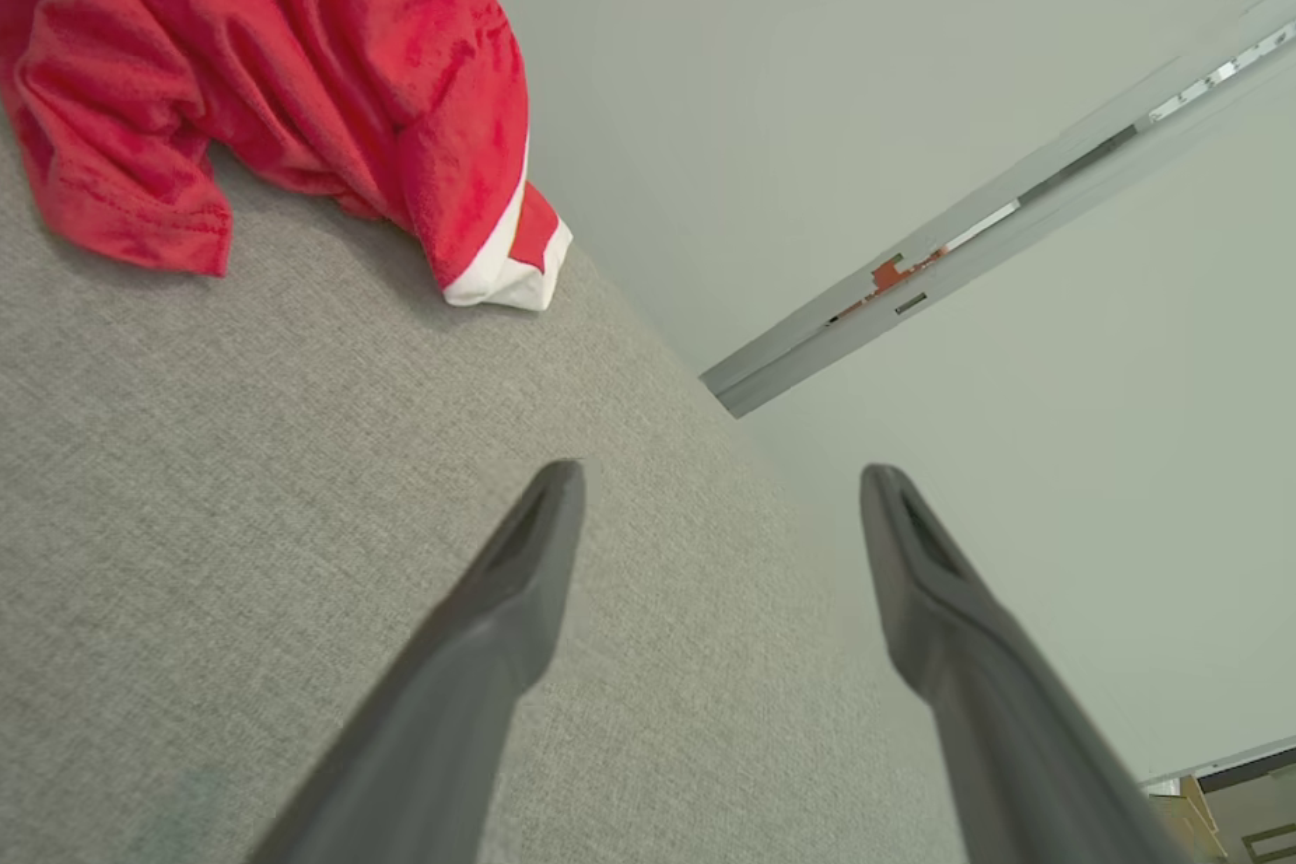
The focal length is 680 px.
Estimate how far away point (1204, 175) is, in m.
0.634
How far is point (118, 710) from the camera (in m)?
0.137
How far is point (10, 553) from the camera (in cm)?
13.4
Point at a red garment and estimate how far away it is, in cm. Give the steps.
Location: (343, 69)
Edges: (18, 137), (526, 137)
Apparent size = 526 − 18 = 508 px
Actual size ≈ 15.9 cm
Distance from the camera = focal length × actual size ÷ apparent size = 680 × 15.9 ÷ 508 = 21.3 cm
